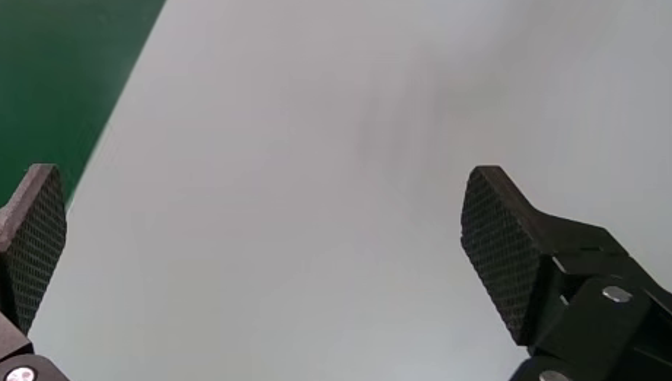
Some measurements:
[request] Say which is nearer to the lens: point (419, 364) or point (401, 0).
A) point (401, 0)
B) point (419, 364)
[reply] B
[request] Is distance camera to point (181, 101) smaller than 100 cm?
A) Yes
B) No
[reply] A
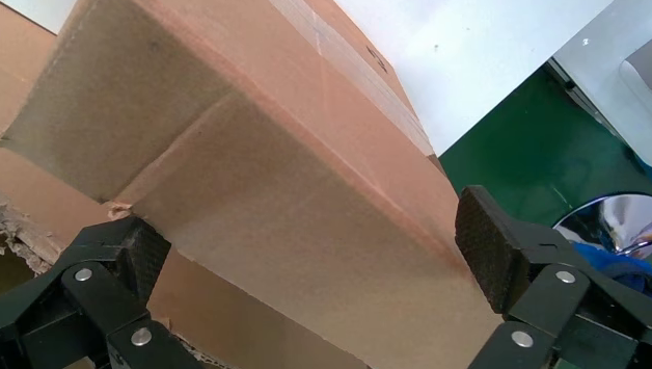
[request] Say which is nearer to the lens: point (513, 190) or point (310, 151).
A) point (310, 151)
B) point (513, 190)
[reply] A
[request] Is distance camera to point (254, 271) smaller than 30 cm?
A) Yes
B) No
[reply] A
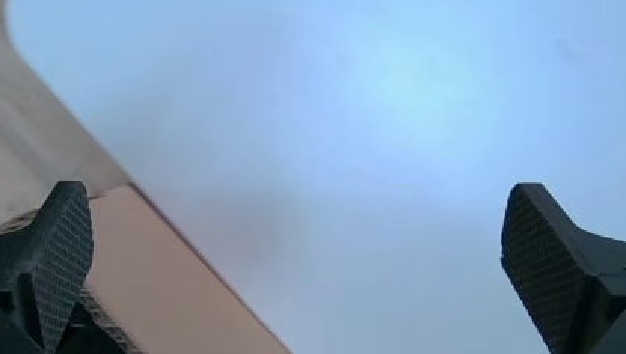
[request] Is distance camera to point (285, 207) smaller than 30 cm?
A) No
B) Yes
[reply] A
